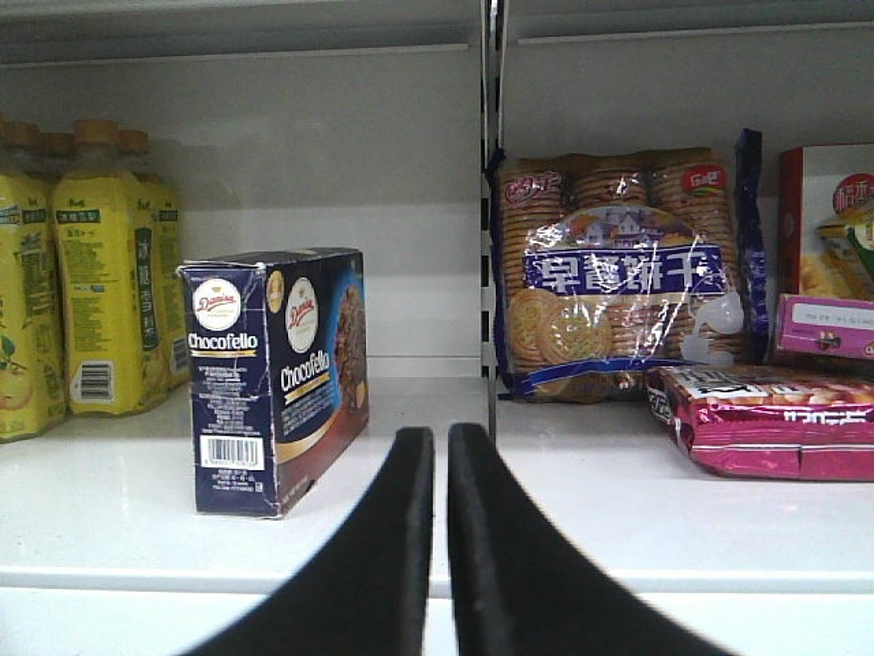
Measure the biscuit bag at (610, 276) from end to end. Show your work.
Physical size ≈ 17.2 cm
Endpoints: (496, 282), (736, 270)
Size in pixels = √((736 - 496)² + (282 - 270)²) = 240 px
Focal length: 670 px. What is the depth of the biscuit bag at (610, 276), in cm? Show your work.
Distance from the camera = focal length × physical size / size in pixels = 670 × 17.2 / 240 = 48.0 cm
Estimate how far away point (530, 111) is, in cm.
55.5
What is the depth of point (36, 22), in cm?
46.8
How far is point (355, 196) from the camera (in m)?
0.589
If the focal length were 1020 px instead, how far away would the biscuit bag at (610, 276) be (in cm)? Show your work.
Distance from the camera = focal length × physical size / size in pixels = 1020 × 17.2 / 240 = 73.1 cm
